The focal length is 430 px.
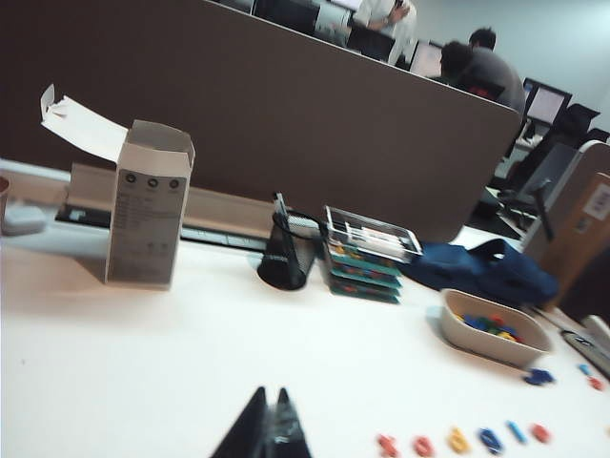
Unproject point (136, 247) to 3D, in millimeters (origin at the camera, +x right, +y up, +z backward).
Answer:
(-215, -21, -530)

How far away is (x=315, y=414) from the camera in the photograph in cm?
47.5

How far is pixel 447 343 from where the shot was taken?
0.686m

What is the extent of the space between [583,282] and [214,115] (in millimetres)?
835

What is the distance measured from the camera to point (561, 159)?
1354 millimetres

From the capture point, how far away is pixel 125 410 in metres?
0.404

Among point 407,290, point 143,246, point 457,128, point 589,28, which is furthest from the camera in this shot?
point 589,28

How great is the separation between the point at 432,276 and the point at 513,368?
0.700 feet

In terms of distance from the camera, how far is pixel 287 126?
0.764 m

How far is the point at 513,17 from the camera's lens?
4.190m

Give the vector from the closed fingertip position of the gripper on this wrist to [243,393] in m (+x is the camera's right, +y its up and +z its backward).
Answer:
(-0.066, -0.137, -0.371)

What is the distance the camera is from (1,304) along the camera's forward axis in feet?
1.521

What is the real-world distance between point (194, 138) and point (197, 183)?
83 mm

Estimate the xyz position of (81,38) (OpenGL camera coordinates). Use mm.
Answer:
(-335, 277, -628)

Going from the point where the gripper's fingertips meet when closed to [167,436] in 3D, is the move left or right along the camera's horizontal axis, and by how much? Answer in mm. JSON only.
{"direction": "left", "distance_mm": 123}

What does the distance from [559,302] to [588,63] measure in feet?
15.096

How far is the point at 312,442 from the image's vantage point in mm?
442

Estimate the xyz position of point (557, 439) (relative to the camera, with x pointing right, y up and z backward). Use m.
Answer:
(0.322, -0.276, -0.572)

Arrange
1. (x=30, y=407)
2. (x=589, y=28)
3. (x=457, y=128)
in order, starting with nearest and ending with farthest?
1. (x=30, y=407)
2. (x=457, y=128)
3. (x=589, y=28)

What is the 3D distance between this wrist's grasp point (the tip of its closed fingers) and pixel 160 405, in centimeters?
37.8

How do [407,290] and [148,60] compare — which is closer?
[148,60]

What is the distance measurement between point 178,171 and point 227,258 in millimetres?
226

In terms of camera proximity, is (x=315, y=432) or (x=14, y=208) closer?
(x=315, y=432)

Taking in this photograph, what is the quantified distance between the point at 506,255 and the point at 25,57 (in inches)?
33.59

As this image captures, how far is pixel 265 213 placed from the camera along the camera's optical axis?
2.680ft

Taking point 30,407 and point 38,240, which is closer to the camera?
point 30,407

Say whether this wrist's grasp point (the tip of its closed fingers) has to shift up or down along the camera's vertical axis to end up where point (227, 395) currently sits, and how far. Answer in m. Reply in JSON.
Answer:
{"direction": "down", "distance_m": 0.136}
